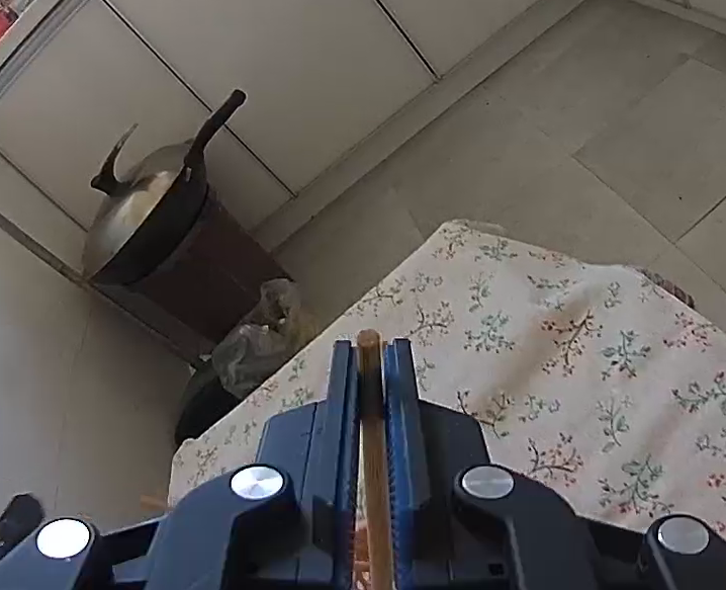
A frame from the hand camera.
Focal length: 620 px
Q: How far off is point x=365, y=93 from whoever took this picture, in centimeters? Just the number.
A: 128.8
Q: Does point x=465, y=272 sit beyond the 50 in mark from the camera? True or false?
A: False
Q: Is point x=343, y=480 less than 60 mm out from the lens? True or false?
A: False
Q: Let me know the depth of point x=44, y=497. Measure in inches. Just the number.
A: 30.7
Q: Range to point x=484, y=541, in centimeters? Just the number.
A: 7.7
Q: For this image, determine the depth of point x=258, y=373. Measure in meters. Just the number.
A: 1.006
